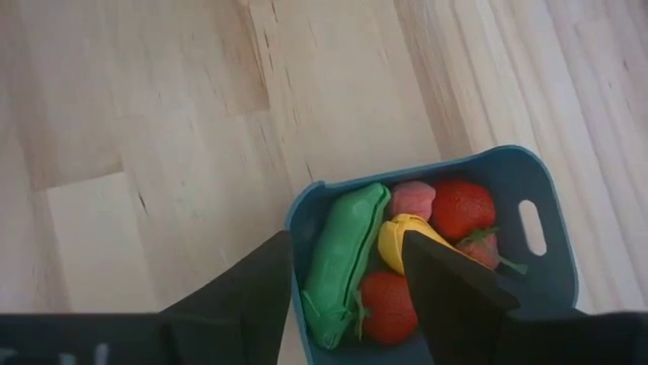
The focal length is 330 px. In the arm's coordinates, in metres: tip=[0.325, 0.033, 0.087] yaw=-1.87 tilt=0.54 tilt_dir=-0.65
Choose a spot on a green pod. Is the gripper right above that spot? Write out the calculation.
Green pod: at (347, 238)
Where the gripper would land: (309, 236)
Offset right in the picture ~ 0.017 m
Offset up in the picture ~ -0.001 m
Picture right, in the arm's axes = (cos(yaw), sin(yaw)) = (cos(-1.87), sin(-1.87)) = (-0.295, -0.956)
Picture up, in the arm's axes = (-sin(yaw), cos(yaw)) = (0.956, -0.295)
Move = offset right * picture right + offset up * picture up = 0.017 * (-0.295, -0.956) + (-0.001) * (0.956, -0.295) = (-0.006, -0.016) m
Goal = tip + move = (0.325, 0.033) + (-0.006, -0.016) = (0.319, 0.017) m
Distance to move = sqrt((-0.006)**2 + (-0.016)**2) = 0.017 m
Lined up (within 0.02 m)? 0.017 < 0.02, so yes
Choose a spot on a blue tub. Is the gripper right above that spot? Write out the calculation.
Blue tub: at (504, 168)
Where the gripper would land: (309, 236)
Offset right in the picture ~ 0.112 m
Offset up in the picture ~ 0.040 m
Picture right, in the arm's axes = (cos(yaw), sin(yaw)) = (cos(-1.87), sin(-1.87)) = (-0.295, -0.956)
Picture up, in the arm's axes = (-sin(yaw), cos(yaw)) = (0.956, -0.295)
Move = offset right * picture right + offset up * picture up = 0.112 * (-0.295, -0.956) + 0.040 * (0.956, -0.295) = (0.005, -0.119) m
Goal = tip + move = (0.325, 0.033) + (0.005, -0.119) = (0.330, -0.086) m
Distance to move = sqrt(0.005**2 + (-0.119)**2) = 0.119 m
Lined up (within 0.02 m)? 0.119 >= 0.02, so no
